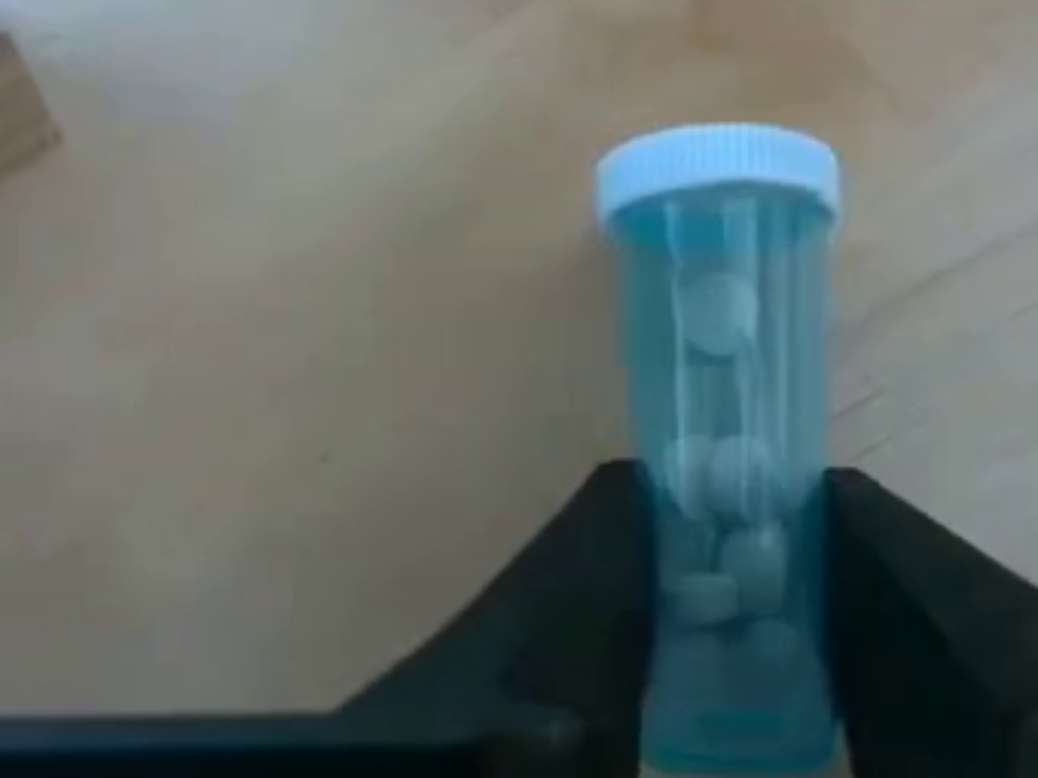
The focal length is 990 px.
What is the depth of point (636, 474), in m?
0.10
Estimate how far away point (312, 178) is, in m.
0.13
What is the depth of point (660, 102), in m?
0.13
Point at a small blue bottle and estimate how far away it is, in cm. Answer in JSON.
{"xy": [712, 190], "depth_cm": 9.9}
